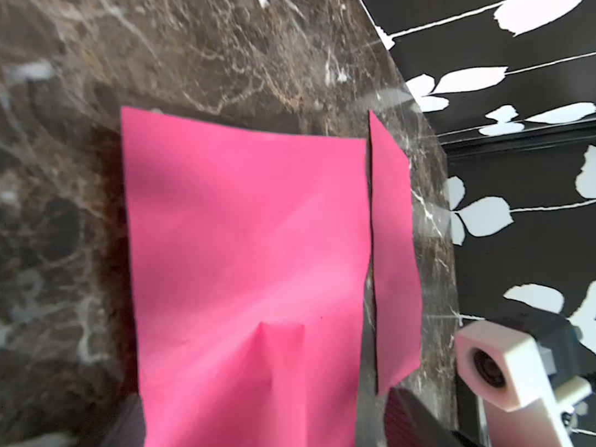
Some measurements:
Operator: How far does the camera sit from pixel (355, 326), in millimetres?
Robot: Depth: 248 millimetres.
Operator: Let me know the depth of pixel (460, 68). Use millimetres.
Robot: Roughly 521 millimetres.
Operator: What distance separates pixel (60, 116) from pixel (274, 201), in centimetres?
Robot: The distance is about 9.7 centimetres.
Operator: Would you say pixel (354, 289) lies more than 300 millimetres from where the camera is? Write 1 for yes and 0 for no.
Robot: 0
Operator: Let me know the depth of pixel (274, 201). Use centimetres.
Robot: About 16.6 centimetres from the camera.
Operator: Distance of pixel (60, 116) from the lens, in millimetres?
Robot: Close to 82 millimetres.
